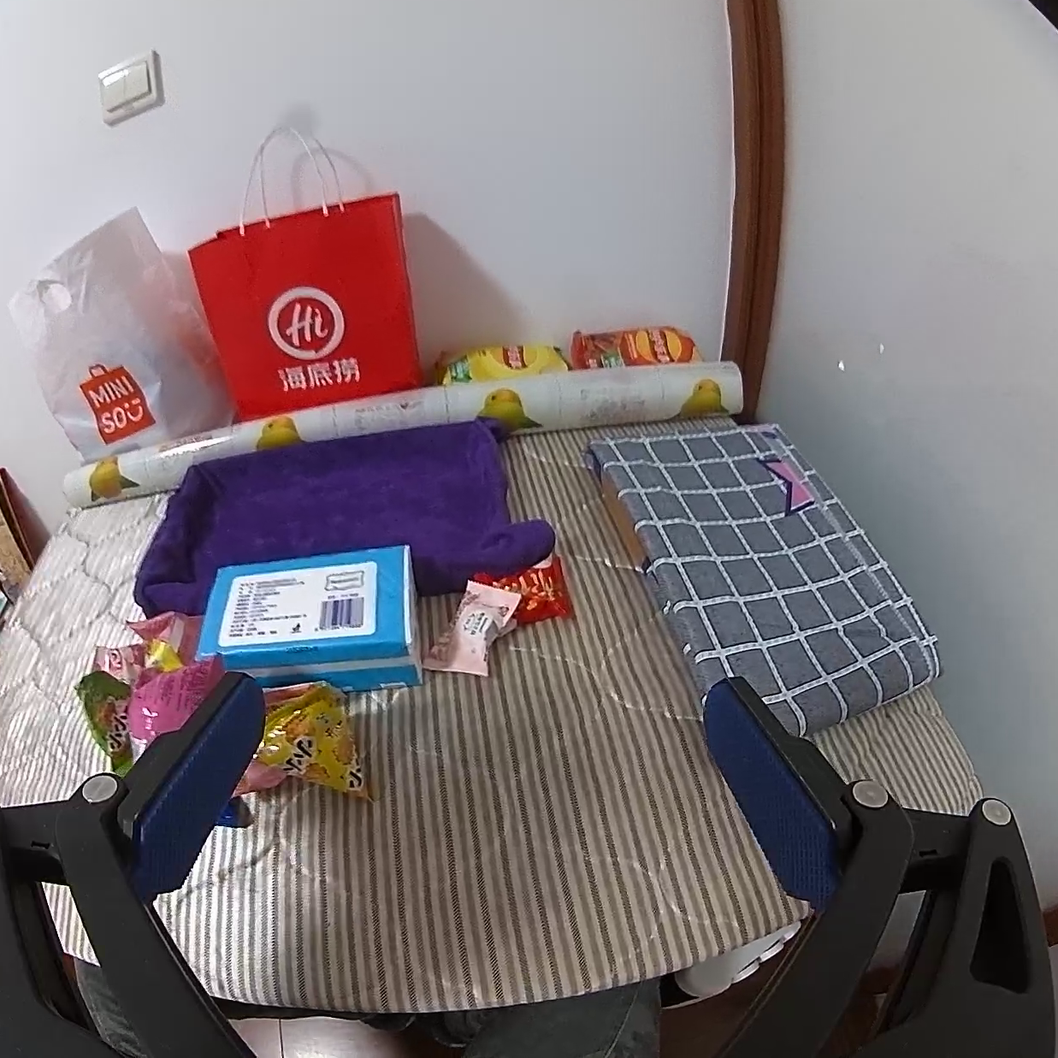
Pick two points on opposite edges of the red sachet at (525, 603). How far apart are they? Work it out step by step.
Real size: about 4.0 cm
Opposite edges: (518, 573), (531, 624)
Size in the image = sqrt((531 - 518)^2 + (624 - 573)^2) = 53 px
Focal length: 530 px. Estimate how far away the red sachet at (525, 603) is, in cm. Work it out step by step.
Depth = focal length * real size / size in the image = 530 * 4.0 / 53 = 40.0 cm
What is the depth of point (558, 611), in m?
0.394
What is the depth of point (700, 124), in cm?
50.2
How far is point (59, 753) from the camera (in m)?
0.303
